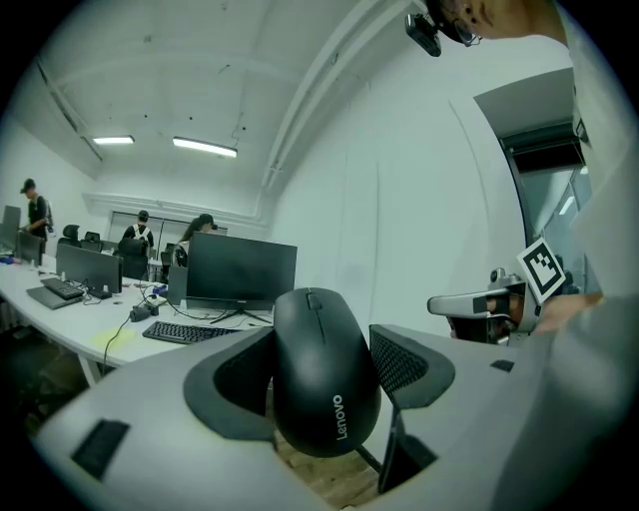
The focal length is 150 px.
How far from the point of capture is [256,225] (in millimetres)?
3454

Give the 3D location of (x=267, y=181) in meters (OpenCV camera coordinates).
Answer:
(-1.180, -1.636, 3.025)

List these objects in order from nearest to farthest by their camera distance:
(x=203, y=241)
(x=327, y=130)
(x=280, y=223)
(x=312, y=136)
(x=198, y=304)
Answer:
1. (x=203, y=241)
2. (x=198, y=304)
3. (x=327, y=130)
4. (x=312, y=136)
5. (x=280, y=223)

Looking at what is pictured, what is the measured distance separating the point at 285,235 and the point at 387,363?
7.873 feet

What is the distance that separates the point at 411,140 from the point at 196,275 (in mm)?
1285

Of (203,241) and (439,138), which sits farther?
(203,241)

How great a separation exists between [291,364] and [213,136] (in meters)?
3.73

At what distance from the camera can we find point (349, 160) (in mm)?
1036

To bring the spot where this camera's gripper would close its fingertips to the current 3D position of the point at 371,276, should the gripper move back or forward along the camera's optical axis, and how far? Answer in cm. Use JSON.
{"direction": "forward", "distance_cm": 60.2}

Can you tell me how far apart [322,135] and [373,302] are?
81.01 inches

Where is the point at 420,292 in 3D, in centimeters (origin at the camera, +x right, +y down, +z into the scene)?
(36.8, 13.9, 48.7)

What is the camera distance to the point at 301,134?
214.5 cm

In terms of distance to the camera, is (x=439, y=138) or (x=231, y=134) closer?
(x=439, y=138)

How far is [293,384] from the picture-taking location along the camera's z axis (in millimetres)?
65

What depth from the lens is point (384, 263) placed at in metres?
0.66

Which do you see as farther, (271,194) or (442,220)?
(271,194)

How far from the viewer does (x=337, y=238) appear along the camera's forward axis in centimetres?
102.8

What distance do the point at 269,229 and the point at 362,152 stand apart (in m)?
3.15

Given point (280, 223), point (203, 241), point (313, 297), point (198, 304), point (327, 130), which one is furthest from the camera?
point (280, 223)

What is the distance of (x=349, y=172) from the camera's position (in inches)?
39.94

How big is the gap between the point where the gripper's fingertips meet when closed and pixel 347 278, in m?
0.78

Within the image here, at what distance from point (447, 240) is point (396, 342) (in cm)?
54.8

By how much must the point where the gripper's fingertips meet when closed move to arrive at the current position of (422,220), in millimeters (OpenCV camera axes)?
(393, -192, 408)

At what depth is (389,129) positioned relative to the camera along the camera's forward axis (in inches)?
27.31

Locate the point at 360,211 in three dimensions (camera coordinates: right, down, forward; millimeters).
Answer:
(238, -261, 855)

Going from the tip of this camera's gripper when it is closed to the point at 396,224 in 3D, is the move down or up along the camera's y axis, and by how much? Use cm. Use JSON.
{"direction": "up", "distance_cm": 19.4}

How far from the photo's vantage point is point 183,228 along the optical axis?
8.450ft
